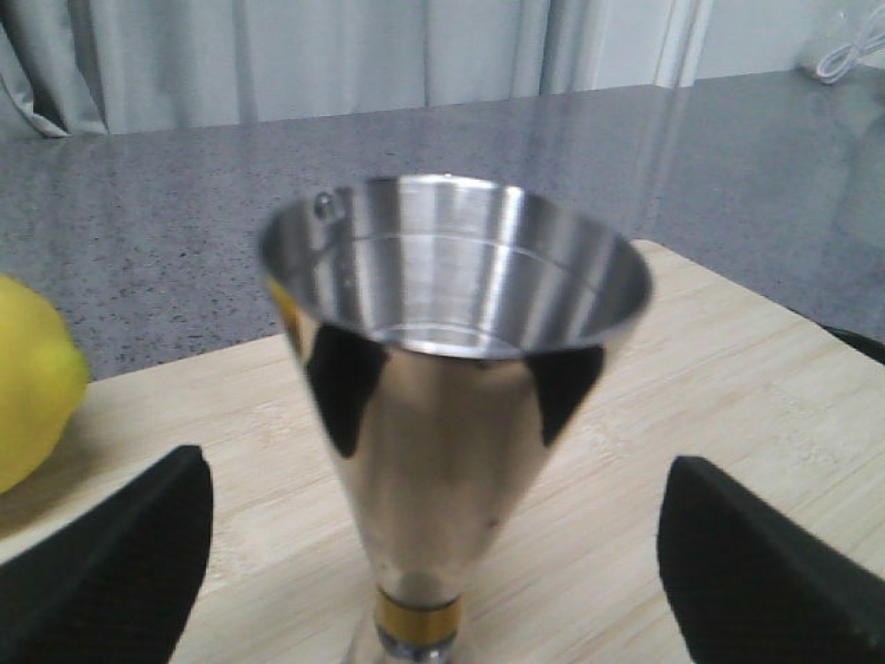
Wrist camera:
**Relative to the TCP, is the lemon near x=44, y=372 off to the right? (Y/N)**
N

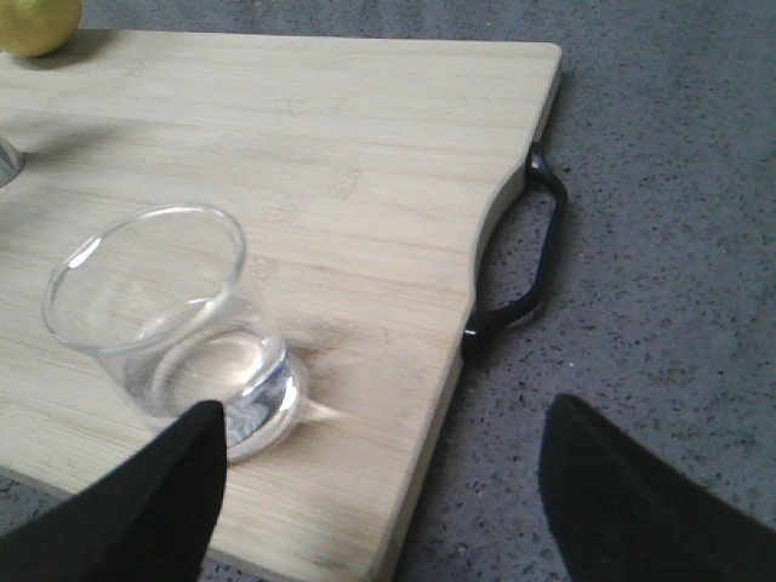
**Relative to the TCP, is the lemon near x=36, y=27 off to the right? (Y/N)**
N

